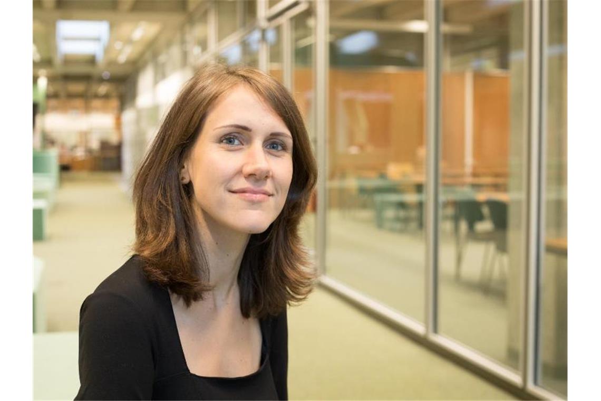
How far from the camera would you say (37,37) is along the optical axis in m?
2.49

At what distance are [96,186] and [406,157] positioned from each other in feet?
6.60

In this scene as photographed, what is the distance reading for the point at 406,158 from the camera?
4.86 meters

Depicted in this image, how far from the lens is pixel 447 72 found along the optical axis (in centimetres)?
436

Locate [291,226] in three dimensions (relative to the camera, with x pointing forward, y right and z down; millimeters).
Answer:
(1475, -17, 50)

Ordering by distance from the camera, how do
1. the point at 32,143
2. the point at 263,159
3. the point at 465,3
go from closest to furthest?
1. the point at 32,143
2. the point at 263,159
3. the point at 465,3

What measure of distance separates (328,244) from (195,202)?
177 inches

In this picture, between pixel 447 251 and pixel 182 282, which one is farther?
pixel 447 251

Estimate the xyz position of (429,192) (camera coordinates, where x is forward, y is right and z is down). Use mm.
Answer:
(4566, 780, -49)

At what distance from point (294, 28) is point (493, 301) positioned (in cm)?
185

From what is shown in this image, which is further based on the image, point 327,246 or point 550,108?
point 327,246

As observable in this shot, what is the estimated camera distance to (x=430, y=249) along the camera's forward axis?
460 cm

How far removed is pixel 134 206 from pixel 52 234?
92.4 inches

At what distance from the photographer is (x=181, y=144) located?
1272mm

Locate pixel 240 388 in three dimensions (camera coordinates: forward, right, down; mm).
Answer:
(1365, -109, 340)

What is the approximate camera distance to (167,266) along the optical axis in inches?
49.3

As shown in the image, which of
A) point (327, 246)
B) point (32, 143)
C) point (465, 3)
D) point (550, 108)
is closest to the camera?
point (32, 143)

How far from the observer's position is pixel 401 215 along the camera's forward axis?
196 inches

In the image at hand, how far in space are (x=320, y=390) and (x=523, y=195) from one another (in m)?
1.82

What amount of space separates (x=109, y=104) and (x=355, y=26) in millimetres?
2000

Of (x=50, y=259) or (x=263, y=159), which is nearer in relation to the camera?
(x=263, y=159)

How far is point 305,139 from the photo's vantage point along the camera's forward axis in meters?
1.33

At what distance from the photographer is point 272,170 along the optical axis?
1228 mm
